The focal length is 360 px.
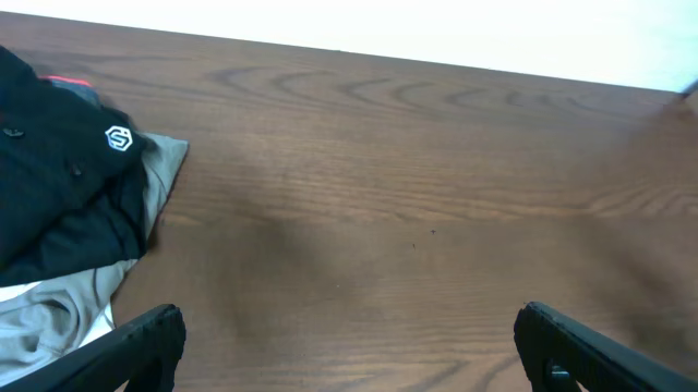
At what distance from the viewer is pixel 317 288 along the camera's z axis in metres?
0.40

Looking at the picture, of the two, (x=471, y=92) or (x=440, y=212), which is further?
(x=471, y=92)

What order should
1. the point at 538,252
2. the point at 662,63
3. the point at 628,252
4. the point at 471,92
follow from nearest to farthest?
the point at 538,252, the point at 628,252, the point at 471,92, the point at 662,63

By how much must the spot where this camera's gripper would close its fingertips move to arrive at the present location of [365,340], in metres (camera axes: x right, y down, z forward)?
(0.017, 0.123, 0.290)

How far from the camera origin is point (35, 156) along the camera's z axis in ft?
0.86

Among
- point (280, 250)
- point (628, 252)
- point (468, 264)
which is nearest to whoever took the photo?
point (280, 250)

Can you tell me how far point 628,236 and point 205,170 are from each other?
0.65 meters

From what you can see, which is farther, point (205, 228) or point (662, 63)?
point (662, 63)

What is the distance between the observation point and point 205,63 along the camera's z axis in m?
0.55

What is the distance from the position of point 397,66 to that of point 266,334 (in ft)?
1.68

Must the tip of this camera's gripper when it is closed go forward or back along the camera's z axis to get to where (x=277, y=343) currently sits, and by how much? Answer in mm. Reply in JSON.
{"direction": "forward", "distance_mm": 267}

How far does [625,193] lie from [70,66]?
90.0 centimetres

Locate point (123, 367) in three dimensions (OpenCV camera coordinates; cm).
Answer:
(-4.6, 3.5, 7.1)

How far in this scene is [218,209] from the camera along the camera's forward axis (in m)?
0.42

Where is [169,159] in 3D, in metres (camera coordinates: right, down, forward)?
(-0.212, -0.044, 0.411)

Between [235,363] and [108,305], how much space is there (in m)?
0.13

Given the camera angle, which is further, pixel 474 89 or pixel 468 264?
pixel 474 89

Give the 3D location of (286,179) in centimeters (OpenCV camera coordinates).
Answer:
(-8.6, -2.3, 46.9)

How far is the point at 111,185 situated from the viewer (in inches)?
13.04

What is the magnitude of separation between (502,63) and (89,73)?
28.18 inches

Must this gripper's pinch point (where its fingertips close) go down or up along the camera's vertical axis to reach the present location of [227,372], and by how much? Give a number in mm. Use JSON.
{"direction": "down", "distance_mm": 136}

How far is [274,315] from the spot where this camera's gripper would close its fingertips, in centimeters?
30.6

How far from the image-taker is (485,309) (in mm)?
438

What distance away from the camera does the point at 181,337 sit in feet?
0.31

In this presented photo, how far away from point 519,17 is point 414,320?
0.57 meters

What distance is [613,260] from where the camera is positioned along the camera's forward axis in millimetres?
531

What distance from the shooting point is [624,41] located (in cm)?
71.3
